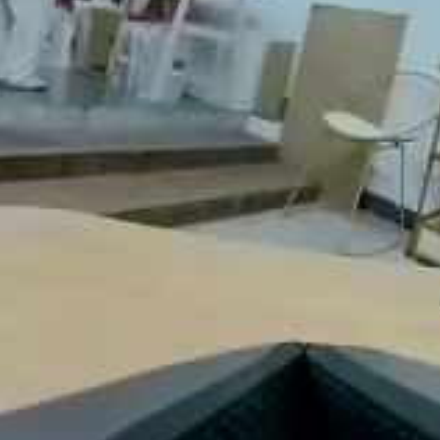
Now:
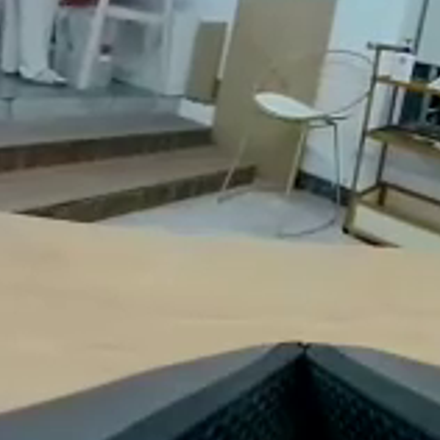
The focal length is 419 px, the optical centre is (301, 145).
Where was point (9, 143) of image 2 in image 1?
[82, 150]
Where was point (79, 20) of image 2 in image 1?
[154, 36]
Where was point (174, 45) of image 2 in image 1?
[244, 63]
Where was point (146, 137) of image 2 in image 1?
[213, 151]
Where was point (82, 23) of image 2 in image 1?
[156, 39]
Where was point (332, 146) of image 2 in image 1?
[399, 167]
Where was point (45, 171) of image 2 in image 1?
[115, 178]
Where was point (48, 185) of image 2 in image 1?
[117, 192]
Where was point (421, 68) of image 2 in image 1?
out of view
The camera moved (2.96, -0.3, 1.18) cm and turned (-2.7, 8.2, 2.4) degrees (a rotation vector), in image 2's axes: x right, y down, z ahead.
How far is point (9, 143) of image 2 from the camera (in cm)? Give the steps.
Match in image 1: (82, 150)
Lens distortion: too large to triangulate
Depth by eye ≈ 137.9 cm
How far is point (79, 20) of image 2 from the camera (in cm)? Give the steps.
Match in image 1: (154, 36)
Lens distortion: too large to triangulate
Depth by eye ≈ 214.9 cm
